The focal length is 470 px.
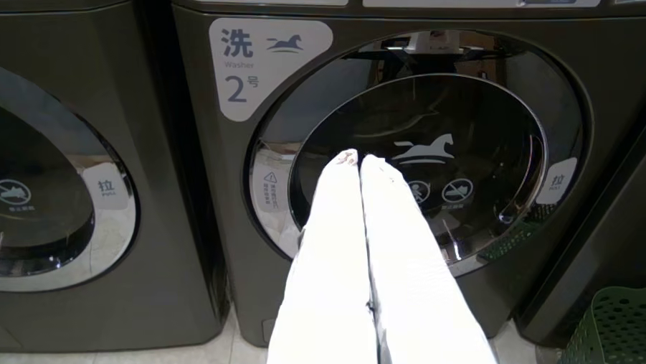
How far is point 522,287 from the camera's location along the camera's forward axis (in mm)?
1022

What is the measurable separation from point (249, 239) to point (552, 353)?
0.85m

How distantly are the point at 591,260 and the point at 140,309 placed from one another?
3.092ft

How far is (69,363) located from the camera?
1117mm

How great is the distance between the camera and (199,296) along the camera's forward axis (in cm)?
102.4

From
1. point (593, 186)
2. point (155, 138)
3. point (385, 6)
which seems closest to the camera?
point (385, 6)

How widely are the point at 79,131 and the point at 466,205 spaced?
2.053ft

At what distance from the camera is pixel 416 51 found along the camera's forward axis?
601 millimetres

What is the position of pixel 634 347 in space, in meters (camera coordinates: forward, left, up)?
(1.062, -0.705, -0.374)

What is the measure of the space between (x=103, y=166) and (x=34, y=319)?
0.53m

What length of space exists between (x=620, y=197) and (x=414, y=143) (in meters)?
0.41

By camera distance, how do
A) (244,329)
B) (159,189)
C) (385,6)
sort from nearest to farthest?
(385,6)
(159,189)
(244,329)

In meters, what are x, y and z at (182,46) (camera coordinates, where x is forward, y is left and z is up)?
(0.602, 0.178, 0.171)

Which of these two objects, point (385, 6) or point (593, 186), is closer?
point (385, 6)

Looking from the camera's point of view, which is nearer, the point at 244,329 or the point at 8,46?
the point at 8,46

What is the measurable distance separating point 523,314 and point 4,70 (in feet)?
3.87

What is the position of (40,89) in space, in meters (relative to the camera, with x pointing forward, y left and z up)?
(0.613, 0.369, 0.121)

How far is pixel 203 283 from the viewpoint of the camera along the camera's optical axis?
3.327 feet

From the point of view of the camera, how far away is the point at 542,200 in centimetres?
80.8

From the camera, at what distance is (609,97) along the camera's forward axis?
2.211ft

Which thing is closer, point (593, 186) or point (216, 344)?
point (593, 186)

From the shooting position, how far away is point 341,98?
65.2 centimetres

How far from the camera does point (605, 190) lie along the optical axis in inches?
33.75
